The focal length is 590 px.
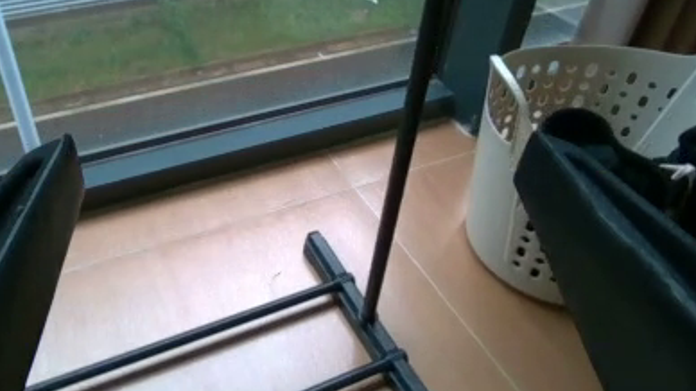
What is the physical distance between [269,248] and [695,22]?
3.084 ft

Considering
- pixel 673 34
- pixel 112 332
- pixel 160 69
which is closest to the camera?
pixel 112 332

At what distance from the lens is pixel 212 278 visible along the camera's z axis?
102.1cm

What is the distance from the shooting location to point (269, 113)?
1290mm

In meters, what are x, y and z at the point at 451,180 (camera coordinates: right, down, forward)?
(0.214, -0.034, 1.297)

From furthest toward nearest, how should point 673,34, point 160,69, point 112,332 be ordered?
1. point 673,34
2. point 160,69
3. point 112,332

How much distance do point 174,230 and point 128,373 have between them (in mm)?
306

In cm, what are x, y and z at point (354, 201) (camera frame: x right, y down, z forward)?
(0.8, 1.2, 121.2)

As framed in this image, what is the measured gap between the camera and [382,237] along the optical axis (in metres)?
0.828

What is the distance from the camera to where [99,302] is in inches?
37.51

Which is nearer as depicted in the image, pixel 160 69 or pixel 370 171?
pixel 160 69

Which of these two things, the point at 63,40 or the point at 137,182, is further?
the point at 137,182

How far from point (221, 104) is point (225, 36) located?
15.7 cm

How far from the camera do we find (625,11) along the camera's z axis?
1.196 metres

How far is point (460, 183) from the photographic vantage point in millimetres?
1296

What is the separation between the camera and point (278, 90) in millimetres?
1273

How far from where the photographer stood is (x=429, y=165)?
132.5 centimetres

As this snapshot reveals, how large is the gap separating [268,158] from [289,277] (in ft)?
1.024

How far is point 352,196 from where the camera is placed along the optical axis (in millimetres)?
1226

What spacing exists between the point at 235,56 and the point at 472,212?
0.548 metres

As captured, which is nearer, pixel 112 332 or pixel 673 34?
pixel 112 332

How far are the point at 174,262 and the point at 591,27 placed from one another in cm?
96.4

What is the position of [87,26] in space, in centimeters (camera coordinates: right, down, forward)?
(-45.5, -29.7, 95.7)
